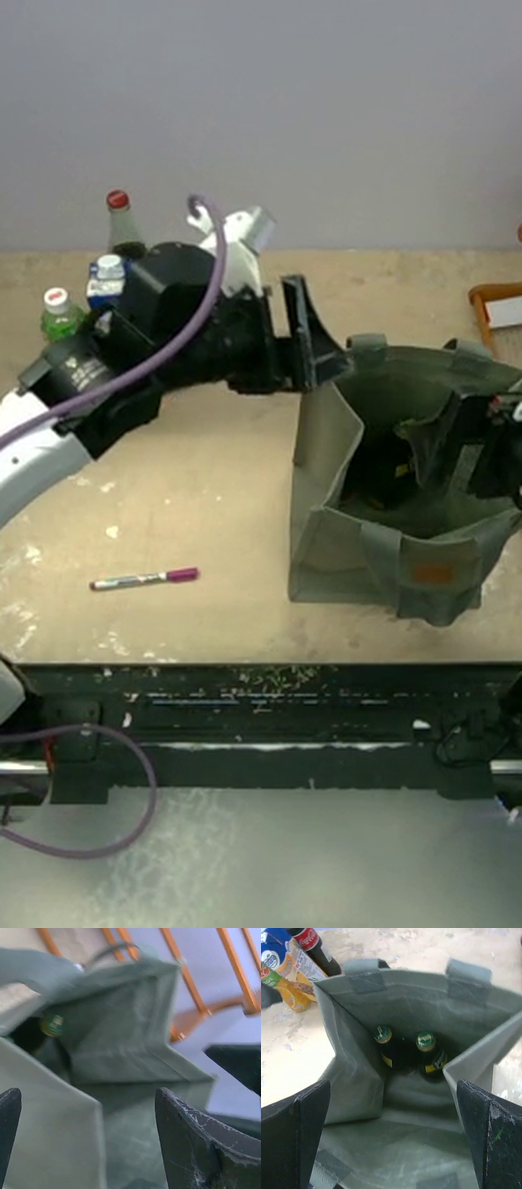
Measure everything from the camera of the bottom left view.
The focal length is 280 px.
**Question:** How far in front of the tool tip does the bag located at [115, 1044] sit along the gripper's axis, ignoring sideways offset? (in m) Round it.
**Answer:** 0.18

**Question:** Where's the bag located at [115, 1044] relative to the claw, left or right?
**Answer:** right

